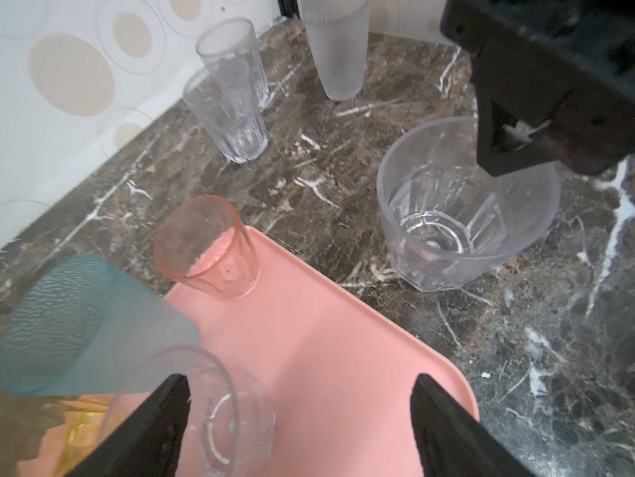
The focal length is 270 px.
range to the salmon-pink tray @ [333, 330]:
23.1 centimetres
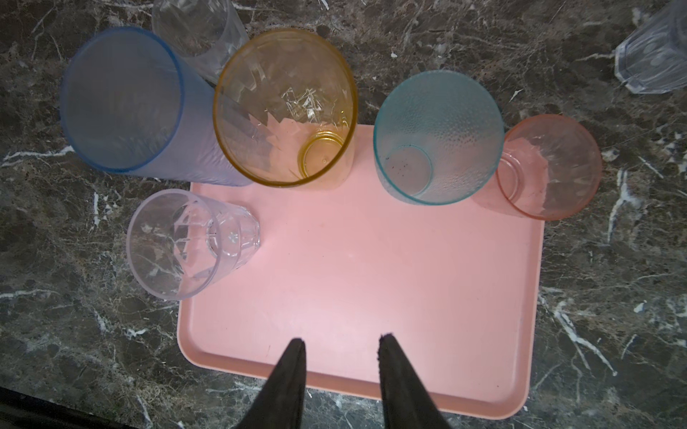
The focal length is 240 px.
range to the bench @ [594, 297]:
24.6 centimetres
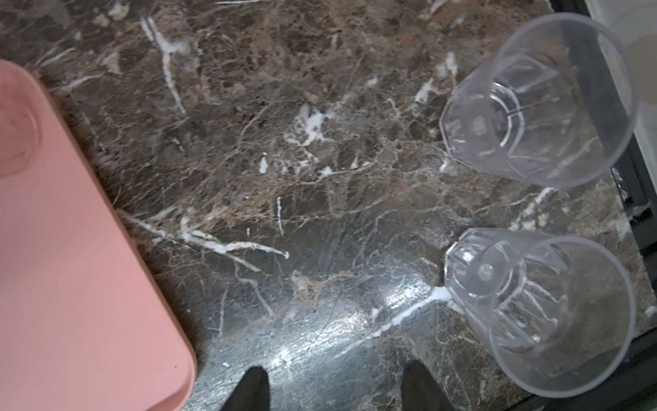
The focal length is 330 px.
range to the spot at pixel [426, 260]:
26.5 centimetres
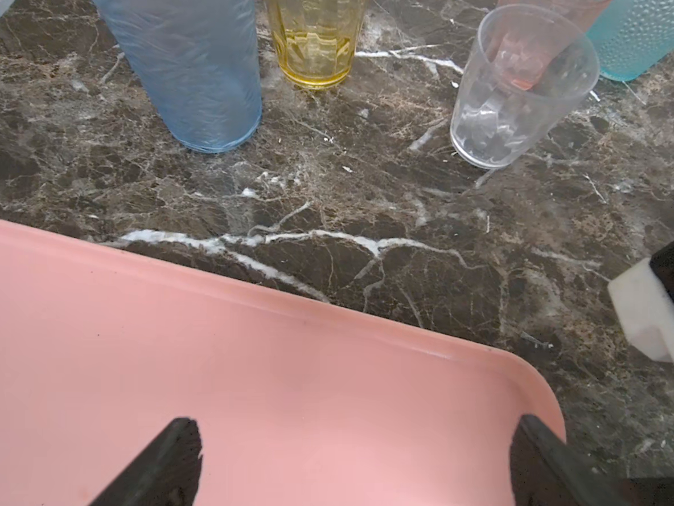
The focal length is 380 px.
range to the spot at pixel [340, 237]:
24.8 centimetres
